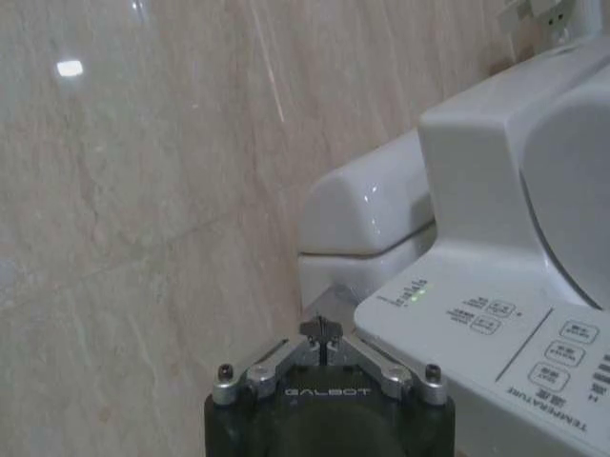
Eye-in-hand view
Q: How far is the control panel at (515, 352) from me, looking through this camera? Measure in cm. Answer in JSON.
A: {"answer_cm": 16.5}
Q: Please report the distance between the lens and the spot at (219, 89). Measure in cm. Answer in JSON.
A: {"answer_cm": 41.9}
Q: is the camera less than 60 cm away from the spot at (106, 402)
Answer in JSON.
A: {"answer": true}
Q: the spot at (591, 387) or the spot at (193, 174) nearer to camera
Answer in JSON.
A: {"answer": "spot at (591, 387)"}
